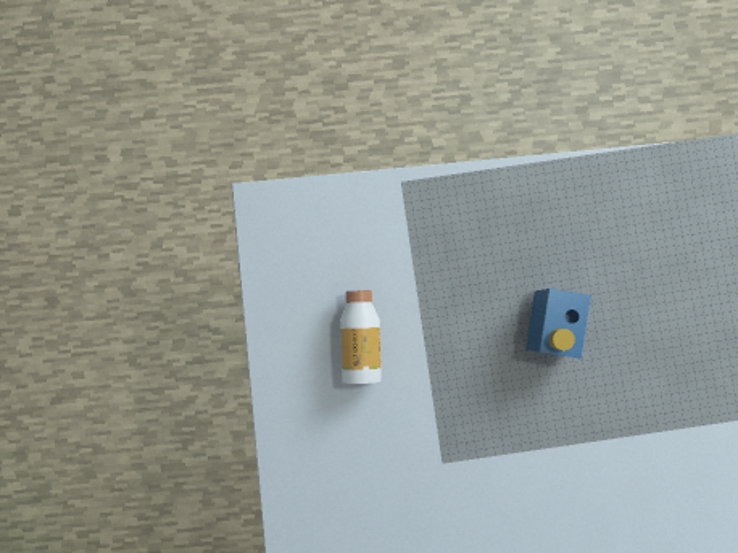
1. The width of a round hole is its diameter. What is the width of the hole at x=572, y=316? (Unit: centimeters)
1.6 centimeters
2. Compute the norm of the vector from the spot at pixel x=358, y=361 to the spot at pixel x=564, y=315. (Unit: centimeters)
23.1 centimeters
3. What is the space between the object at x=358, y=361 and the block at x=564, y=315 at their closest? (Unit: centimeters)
17.2 centimeters
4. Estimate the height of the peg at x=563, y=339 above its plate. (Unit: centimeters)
1.5 centimeters
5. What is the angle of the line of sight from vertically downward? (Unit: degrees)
5°
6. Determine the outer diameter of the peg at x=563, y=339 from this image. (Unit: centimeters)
2.3 centimeters
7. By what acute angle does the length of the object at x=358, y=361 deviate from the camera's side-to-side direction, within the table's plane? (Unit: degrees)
88°
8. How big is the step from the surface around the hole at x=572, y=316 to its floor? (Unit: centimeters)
1.7 centimeters
